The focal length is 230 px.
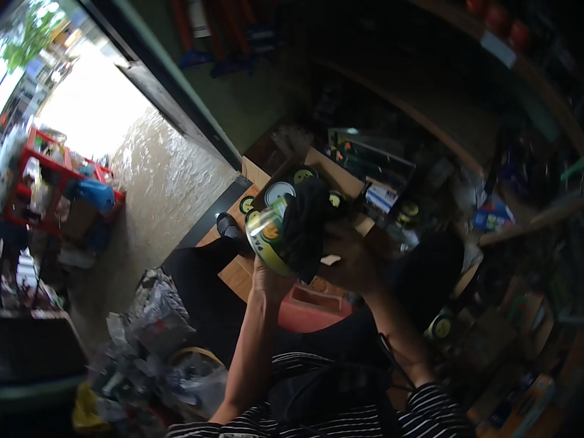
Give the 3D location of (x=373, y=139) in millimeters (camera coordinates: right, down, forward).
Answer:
(321, -313, 804)

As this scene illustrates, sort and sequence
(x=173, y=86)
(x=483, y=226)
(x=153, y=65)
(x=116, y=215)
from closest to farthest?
(x=153, y=65) → (x=173, y=86) → (x=483, y=226) → (x=116, y=215)

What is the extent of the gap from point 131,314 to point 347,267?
51.37 inches

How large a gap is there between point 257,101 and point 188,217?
30.73 inches

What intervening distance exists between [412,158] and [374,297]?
696 mm

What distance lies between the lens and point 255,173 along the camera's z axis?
96.5 centimetres

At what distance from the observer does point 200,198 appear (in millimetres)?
1256

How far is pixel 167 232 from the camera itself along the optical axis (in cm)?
122.3

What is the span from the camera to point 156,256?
46.84 inches

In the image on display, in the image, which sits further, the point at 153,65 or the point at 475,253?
the point at 475,253

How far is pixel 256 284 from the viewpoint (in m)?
0.363

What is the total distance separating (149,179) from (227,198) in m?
0.689

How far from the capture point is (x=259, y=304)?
0.364m

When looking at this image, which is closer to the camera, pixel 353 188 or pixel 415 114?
pixel 415 114

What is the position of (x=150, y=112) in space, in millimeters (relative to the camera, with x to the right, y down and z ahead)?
(-1281, -995, 1591)

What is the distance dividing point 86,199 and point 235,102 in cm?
117.4

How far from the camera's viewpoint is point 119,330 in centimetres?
77.7

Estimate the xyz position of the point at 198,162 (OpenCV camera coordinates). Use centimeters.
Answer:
(-59.6, -36.8, 131.7)

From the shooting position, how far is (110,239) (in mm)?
1191

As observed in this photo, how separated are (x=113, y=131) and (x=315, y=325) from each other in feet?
7.787

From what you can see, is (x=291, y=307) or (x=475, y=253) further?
(x=475, y=253)

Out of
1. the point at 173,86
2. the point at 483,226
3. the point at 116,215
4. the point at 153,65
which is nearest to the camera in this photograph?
the point at 153,65

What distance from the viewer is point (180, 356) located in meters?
0.801
